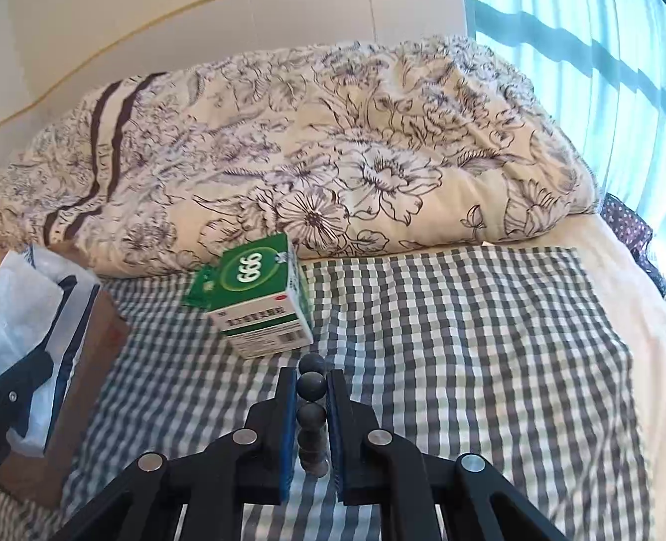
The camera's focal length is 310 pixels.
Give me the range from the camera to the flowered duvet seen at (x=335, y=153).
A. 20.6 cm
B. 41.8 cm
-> B
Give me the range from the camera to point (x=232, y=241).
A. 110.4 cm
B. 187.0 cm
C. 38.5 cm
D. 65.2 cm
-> C
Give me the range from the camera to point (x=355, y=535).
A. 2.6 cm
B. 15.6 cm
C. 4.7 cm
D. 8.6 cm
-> B
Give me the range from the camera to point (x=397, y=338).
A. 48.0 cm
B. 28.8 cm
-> B
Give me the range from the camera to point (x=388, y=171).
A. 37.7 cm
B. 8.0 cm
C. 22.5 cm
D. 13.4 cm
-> A
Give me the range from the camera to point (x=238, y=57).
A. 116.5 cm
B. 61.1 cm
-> B
